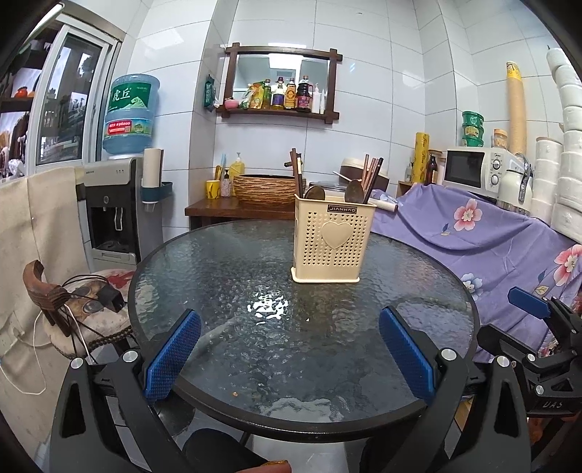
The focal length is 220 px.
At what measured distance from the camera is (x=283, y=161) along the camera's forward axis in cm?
137.1

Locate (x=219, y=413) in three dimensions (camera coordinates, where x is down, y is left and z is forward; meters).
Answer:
(0.160, 0.068, 0.159)

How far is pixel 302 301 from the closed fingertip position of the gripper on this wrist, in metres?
0.238

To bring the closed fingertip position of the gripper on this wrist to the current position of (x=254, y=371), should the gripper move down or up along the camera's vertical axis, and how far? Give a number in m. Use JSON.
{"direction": "down", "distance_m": 0.107}

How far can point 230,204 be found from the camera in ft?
3.634

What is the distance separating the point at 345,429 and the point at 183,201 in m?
1.130

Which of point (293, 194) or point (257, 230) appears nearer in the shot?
point (257, 230)

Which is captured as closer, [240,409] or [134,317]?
[240,409]

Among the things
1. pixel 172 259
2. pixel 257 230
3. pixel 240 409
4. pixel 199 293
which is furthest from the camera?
pixel 257 230

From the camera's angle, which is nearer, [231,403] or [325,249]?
[231,403]

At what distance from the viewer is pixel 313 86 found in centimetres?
113.2

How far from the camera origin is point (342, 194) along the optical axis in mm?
974

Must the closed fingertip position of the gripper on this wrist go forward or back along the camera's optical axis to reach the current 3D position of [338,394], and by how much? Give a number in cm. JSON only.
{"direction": "forward", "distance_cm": 6.4}

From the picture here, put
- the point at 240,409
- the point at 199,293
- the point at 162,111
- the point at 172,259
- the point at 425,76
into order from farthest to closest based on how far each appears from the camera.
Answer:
the point at 425,76
the point at 162,111
the point at 172,259
the point at 199,293
the point at 240,409

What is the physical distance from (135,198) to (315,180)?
3.545 ft

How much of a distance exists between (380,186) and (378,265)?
857mm

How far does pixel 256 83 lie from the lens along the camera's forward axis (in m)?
1.120

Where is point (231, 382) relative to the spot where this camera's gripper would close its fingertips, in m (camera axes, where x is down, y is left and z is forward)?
(0.112, 0.064, 0.070)

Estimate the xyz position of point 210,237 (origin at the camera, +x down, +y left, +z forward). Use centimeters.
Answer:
(-2.3, 23.6, 62.2)

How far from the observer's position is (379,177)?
119.7 centimetres

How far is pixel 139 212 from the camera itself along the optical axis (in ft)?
2.663

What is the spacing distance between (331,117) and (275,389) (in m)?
1.435

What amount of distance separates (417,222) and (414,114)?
3.183ft

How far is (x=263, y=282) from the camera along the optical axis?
16.13 inches

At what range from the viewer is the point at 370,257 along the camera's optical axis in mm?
566

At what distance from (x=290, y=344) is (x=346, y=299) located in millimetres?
150

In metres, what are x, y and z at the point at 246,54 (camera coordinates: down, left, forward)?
(-1.302, 0.307, 1.093)
